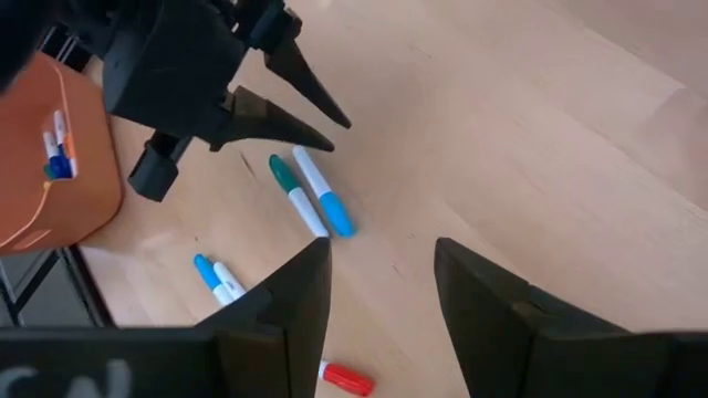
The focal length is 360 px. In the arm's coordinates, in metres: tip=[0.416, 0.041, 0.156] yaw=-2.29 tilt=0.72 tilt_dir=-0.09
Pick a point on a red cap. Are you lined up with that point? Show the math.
Red cap: at (340, 376)
Going straight down, the gripper lands at: (469, 267)
Gap right in the image ≈ -0.092 m
Gap up in the image ≈ -0.076 m
Image right, in the arm's axes = (cos(yaw), sin(yaw)) = (cos(-2.29), sin(-2.29)) = (-0.659, -0.752)
Image up, in the arm's axes = (-sin(yaw), cos(yaw)) = (0.752, -0.659)
Move = gap right × image right + gap up × image up = -0.092 × (-0.659, -0.752) + (-0.076) × (0.752, -0.659) = (0.003, 0.119) m
New position = tip + move = (0.416, 0.041) + (0.003, 0.119) = (0.419, 0.160) m
Distance to move = √(0.003² + 0.119²) = 0.119 m
Lined up (within 0.02 m)? 0.119 ≥ 0.02, so no
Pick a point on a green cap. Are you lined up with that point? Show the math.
Green cap: at (285, 178)
Going straight down, the gripper lands at: (469, 267)
Gap right in the image ≈ -0.136 m
Gap up in the image ≈ 0.072 m
Image right, in the arm's axes = (cos(yaw), sin(yaw)) = (cos(-2.29), sin(-2.29)) = (-0.659, -0.752)
Image up, in the arm's axes = (-sin(yaw), cos(yaw)) = (0.752, -0.659)
Move = gap right × image right + gap up × image up = -0.136 × (-0.659, -0.752) + 0.072 × (0.752, -0.659) = (0.144, 0.055) m
New position = tip + move = (0.416, 0.041) + (0.144, 0.055) = (0.560, 0.096) m
Distance to move = √(0.144² + 0.055²) = 0.154 m
Lined up (within 0.02 m)? 0.154 ≥ 0.02, so no
